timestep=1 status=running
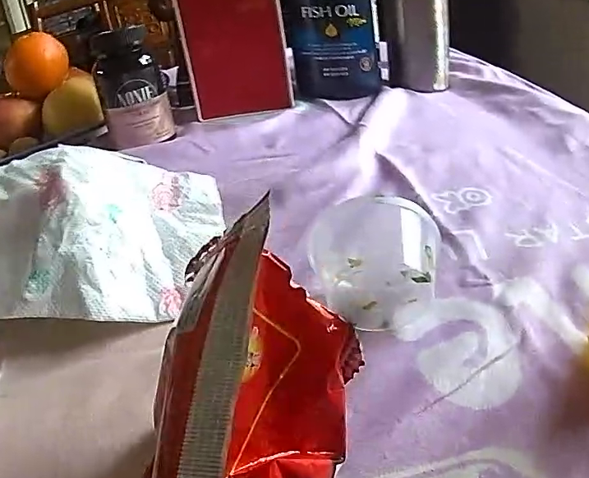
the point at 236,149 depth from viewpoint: 16 in
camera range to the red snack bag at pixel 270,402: 4 in
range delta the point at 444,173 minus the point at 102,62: -3 in
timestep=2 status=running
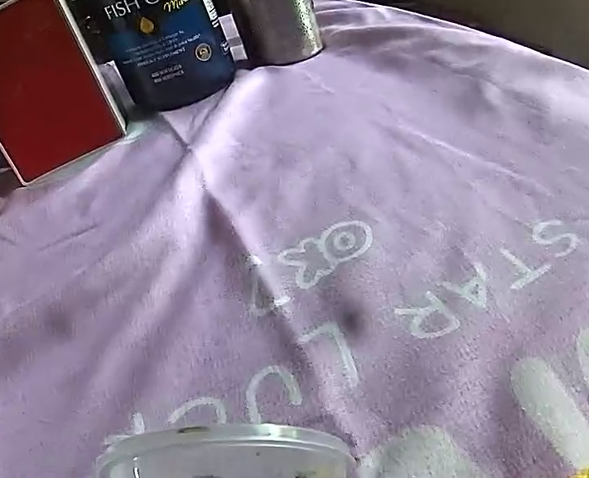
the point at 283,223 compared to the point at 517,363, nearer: the point at 517,363
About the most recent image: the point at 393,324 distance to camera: 6 in
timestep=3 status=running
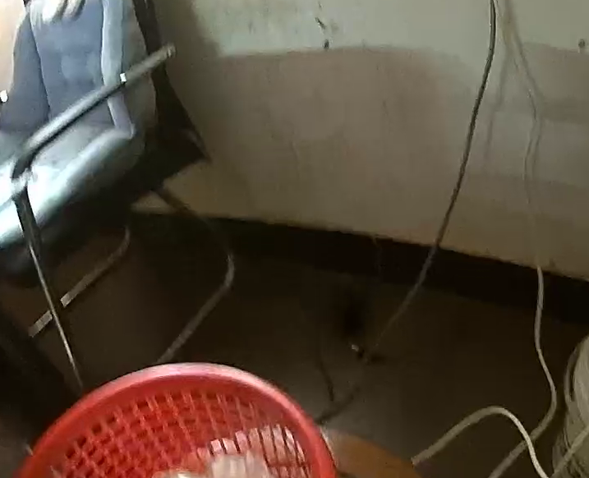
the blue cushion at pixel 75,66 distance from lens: 38 in
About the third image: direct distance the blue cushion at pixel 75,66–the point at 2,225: 16 in
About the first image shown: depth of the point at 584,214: 11 in
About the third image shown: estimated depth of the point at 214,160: 47 in
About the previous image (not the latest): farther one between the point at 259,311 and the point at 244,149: the point at 244,149
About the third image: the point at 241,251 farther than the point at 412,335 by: 12 in
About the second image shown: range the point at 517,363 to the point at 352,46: 14 in
